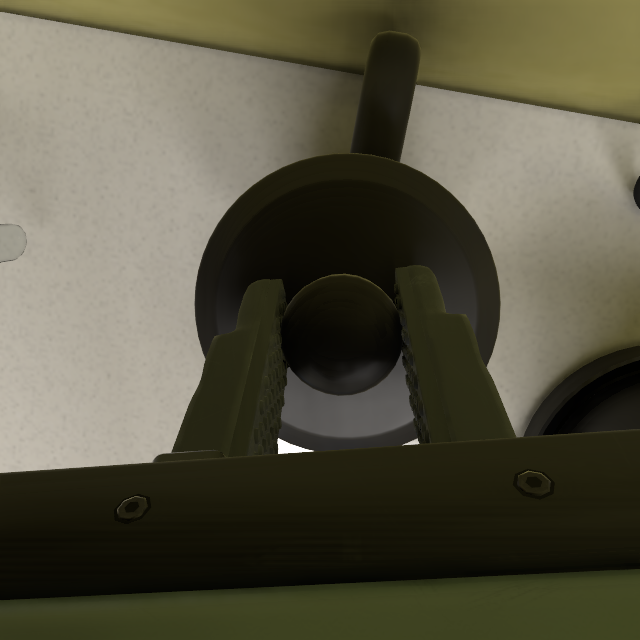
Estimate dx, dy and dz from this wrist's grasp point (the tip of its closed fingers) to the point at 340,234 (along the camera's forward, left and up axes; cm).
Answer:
(0.6, 0.0, 2.1)

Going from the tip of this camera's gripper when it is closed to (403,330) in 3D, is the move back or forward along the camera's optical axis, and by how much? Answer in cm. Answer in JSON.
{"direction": "back", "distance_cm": 2.6}

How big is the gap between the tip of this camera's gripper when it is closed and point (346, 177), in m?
0.038

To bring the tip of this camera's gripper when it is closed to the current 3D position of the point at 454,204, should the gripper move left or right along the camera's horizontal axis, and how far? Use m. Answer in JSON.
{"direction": "right", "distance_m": 0.034}

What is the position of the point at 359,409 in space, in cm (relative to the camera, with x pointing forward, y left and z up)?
(18.0, -1.3, -2.9)

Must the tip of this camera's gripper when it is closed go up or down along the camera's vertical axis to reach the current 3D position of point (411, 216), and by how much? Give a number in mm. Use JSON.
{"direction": "up", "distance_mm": 26}

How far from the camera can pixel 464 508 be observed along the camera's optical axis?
0.066m

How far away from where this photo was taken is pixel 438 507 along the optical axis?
0.220 feet

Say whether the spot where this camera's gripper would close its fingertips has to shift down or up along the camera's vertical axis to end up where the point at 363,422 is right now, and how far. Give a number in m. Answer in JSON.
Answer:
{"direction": "down", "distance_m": 0.038}

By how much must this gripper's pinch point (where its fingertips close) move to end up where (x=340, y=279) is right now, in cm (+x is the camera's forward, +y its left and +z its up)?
(-2.4, 0.1, 0.5)

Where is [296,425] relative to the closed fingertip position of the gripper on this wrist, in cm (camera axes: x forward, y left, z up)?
(1.9, 1.4, -3.9)

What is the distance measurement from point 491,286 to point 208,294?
8.8cm

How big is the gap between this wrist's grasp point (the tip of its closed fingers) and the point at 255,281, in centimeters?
2.9

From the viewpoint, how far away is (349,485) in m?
0.072

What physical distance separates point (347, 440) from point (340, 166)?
0.284ft

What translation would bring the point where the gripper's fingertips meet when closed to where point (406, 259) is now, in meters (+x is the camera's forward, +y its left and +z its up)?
(0.006, -0.020, 0.013)

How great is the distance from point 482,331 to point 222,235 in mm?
86

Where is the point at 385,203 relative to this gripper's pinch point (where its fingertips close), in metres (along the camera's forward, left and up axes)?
(0.004, -0.013, 0.030)

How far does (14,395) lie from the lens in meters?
0.407

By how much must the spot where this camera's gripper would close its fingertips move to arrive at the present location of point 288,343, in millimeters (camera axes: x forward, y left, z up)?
(-21, 14, -11)
